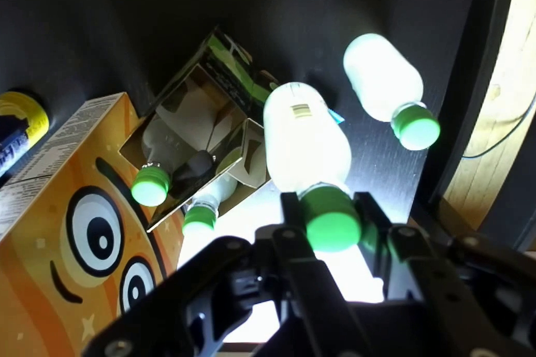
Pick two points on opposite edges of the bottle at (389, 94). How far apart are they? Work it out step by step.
True size: about 4.6 cm
Edges: (369, 114), (415, 70)
Size in the image = sqrt((415 - 369)^2 + (114 - 70)^2) = 64 px
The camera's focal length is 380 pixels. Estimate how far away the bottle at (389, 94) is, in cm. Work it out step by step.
Depth = focal length * true size / size in the image = 380 * 4.6 / 64 = 27.3 cm
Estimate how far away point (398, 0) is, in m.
0.35
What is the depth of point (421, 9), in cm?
35.8
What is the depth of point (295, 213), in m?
0.14
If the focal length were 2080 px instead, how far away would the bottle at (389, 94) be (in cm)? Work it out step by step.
Depth = focal length * true size / size in the image = 2080 * 4.6 / 64 = 149.5 cm
